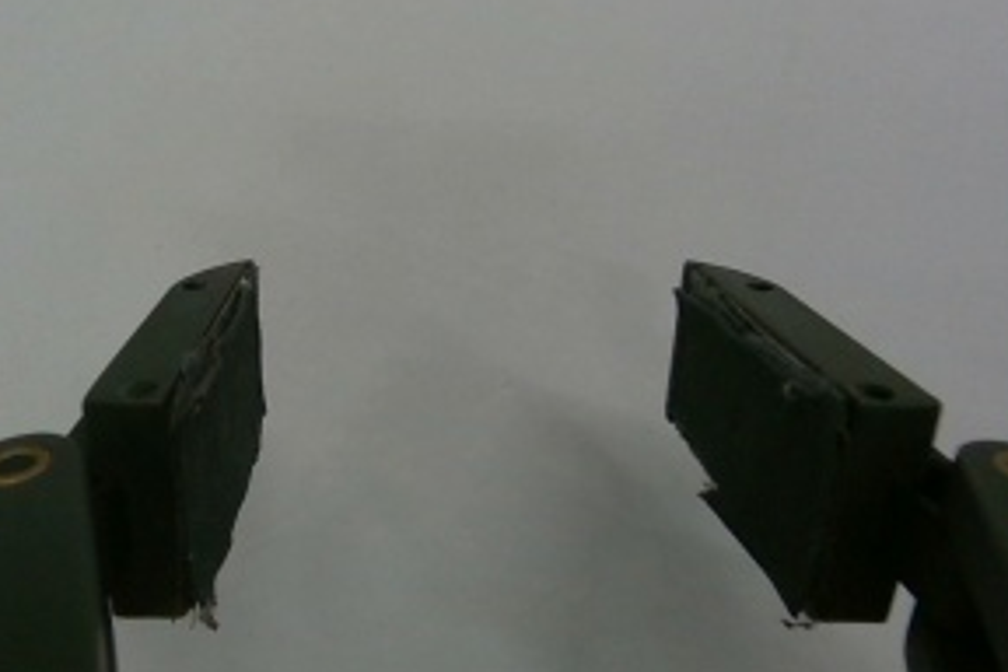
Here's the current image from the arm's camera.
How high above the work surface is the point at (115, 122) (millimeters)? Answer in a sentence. Its height is 0 mm.
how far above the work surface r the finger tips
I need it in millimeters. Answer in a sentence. The drop is 20 mm.
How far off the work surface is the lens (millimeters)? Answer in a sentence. It's 120 mm up.
